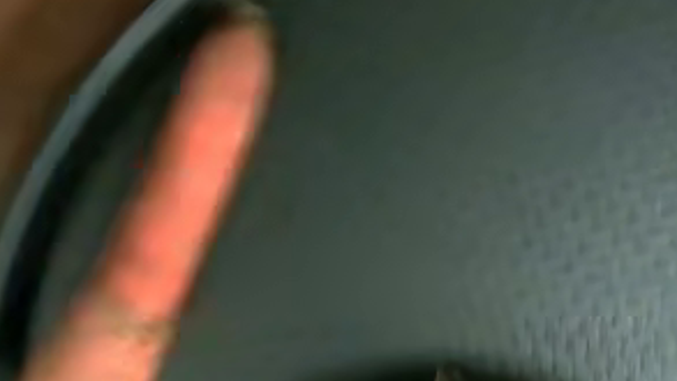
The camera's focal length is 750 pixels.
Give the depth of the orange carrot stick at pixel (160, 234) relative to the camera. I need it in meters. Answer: Somewhere near 0.187 meters.
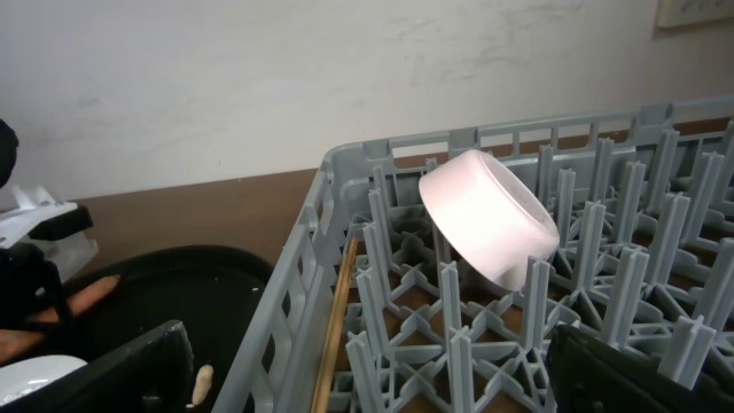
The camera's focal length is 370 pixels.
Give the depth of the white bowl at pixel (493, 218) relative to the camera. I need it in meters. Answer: Somewhere near 0.255 meters.
